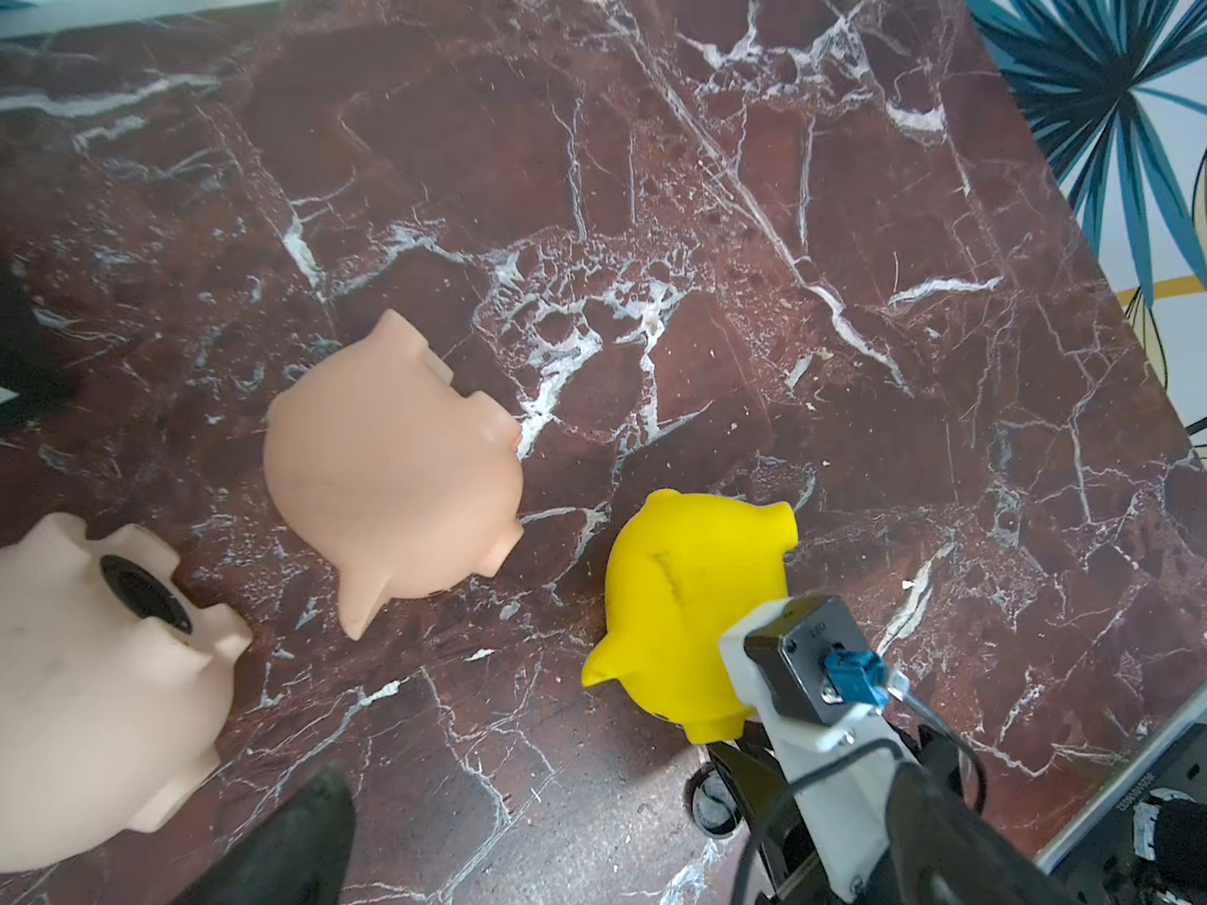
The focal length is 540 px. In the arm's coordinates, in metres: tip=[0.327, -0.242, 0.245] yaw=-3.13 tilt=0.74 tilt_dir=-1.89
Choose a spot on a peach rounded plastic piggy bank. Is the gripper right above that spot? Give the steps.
Peach rounded plastic piggy bank: at (390, 484)
Spot straight below the gripper: (501, 665)
Error right in the image: about -0.056 m
Error up in the image: about 0.076 m
Image right, in the arm's axes = (cos(yaw), sin(yaw)) = (cos(-3.13), sin(-3.13)) = (-1.000, -0.012)
Image up, in the arm's axes = (-sin(yaw), cos(yaw)) = (0.012, -1.000)
Move = error right * image right + error up * image up = -0.056 * (-1.000, -0.012) + 0.076 * (0.012, -1.000) = (0.057, -0.075) m
New position = tip + move = (0.327, -0.242) + (0.057, -0.075) = (0.384, -0.317) m
Length of the move = sqrt(0.057^2 + (-0.075)^2) = 0.094 m
Lined up (within 0.02 m)? 0.094 >= 0.02, so no
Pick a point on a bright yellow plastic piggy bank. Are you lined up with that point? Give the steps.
Bright yellow plastic piggy bank: at (682, 602)
Spot straight below the gripper: (501, 665)
Error right in the image: about 0.074 m
Error up in the image: about 0.032 m
Image right, in the arm's axes = (cos(yaw), sin(yaw)) = (cos(-3.13), sin(-3.13)) = (-1.000, -0.012)
Image up, in the arm's axes = (-sin(yaw), cos(yaw)) = (0.012, -1.000)
Move = error right * image right + error up * image up = 0.074 * (-1.000, -0.012) + 0.032 * (0.012, -1.000) = (-0.074, -0.033) m
New position = tip + move = (0.327, -0.242) + (-0.074, -0.033) = (0.253, -0.275) m
Length of the move = sqrt((-0.074)^2 + (-0.033)^2) = 0.081 m
Lined up (within 0.02 m)? 0.081 >= 0.02, so no
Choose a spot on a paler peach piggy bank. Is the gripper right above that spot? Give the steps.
Paler peach piggy bank: at (31, 670)
Spot straight below the gripper: (501, 665)
Error right in the image: about -0.165 m
Error up in the image: about 0.011 m
Image right, in the arm's axes = (cos(yaw), sin(yaw)) = (cos(-3.13), sin(-3.13)) = (-1.000, -0.012)
Image up, in the arm's axes = (-sin(yaw), cos(yaw)) = (0.012, -1.000)
Move = error right * image right + error up * image up = -0.165 * (-1.000, -0.012) + 0.011 * (0.012, -1.000) = (0.165, -0.009) m
New position = tip + move = (0.327, -0.242) + (0.165, -0.009) = (0.492, -0.251) m
Length of the move = sqrt(0.165^2 + (-0.009)^2) = 0.165 m
Lined up (within 0.02 m)? 0.165 >= 0.02, so no
